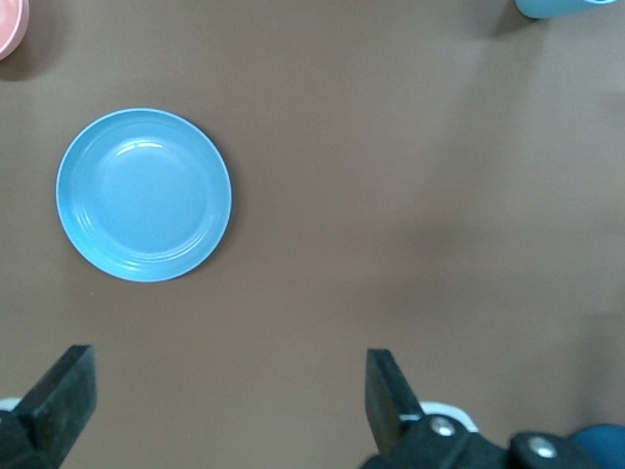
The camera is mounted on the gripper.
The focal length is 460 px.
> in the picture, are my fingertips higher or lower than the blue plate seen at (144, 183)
lower
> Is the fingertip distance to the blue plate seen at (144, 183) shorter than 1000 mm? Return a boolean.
true
